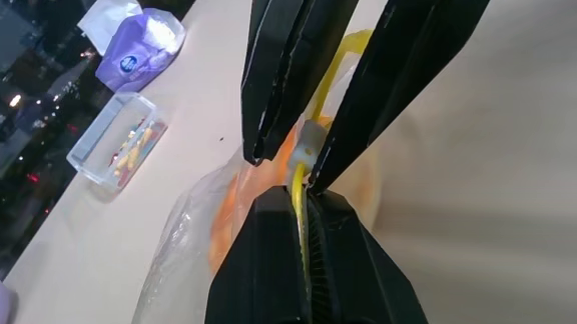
Physically, the crinkly bag at pixel (146, 43) is about 138mm in length.
Measured across, the crinkly bag at pixel (146, 43) comes to 83mm.
The depth at the crinkly bag at pixel (146, 43) is 538mm.
